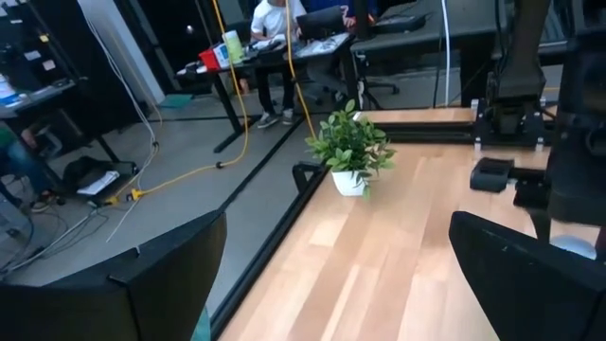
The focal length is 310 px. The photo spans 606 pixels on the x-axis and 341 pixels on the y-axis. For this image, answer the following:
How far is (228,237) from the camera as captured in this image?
2136mm

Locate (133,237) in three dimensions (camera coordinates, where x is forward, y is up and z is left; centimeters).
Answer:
(244.1, -51.2, 137.7)

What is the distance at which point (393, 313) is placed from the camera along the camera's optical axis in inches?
16.43

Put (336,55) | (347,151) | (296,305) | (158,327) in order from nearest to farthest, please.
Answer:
(158,327) → (296,305) → (347,151) → (336,55)

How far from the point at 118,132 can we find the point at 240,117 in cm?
230.9

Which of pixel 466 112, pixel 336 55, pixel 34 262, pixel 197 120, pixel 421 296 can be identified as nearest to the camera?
pixel 421 296

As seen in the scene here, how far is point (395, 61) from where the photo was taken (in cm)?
103.2

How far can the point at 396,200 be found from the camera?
23.55 inches

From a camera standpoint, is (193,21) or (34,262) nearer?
(34,262)

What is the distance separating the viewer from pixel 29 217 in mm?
2912

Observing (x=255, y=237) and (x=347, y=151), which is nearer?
(x=347, y=151)

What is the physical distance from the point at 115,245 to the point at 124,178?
1190 millimetres

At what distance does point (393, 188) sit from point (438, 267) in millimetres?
209

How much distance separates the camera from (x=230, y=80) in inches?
149.89

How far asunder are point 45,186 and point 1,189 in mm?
446

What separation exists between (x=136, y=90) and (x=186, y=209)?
3.22m

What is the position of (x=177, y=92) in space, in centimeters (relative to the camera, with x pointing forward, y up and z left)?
(544.0, 144.7, 228.4)

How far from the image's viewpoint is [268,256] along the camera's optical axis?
0.56m

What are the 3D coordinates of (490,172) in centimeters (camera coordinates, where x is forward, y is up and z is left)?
(30.8, 0.1, -18.7)

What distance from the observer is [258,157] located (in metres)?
3.00

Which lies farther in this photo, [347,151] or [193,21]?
[193,21]

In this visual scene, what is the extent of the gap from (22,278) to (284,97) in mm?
2739

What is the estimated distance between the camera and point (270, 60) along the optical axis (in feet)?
7.61
